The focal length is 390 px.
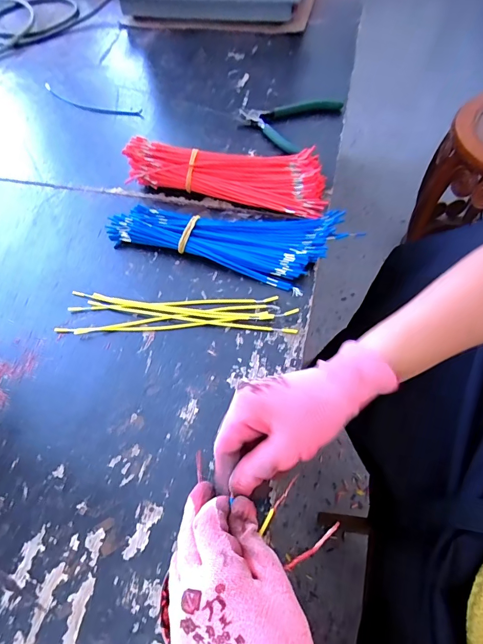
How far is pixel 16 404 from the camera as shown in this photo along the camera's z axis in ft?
1.212

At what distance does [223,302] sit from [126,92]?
1.487ft

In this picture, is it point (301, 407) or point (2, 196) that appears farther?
point (2, 196)

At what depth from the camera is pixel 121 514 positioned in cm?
30.9

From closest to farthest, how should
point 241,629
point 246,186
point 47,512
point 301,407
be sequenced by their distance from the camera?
point 241,629 < point 301,407 < point 47,512 < point 246,186

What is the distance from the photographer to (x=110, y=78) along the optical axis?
0.687 metres

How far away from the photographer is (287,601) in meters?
0.214

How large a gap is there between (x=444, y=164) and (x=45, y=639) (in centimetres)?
102.4

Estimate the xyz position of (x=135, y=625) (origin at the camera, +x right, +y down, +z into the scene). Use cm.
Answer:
(-7.9, 22.8, 26.1)

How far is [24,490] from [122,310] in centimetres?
20.1

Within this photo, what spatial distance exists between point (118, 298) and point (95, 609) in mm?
295

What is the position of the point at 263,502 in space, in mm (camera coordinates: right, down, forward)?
(17, 151, 306)

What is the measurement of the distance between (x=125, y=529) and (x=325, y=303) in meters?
0.875

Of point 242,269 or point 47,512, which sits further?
point 242,269

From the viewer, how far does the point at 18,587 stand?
0.916 ft

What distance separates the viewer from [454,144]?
89.0cm

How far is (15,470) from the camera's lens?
0.333 meters

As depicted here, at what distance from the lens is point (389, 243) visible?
1205mm

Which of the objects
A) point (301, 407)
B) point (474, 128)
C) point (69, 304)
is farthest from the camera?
point (474, 128)

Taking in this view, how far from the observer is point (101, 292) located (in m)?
0.442

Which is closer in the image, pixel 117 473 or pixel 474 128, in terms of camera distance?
pixel 117 473

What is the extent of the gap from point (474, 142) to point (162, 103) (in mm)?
611

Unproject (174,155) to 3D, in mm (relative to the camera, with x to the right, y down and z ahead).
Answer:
(-86, -201, 510)
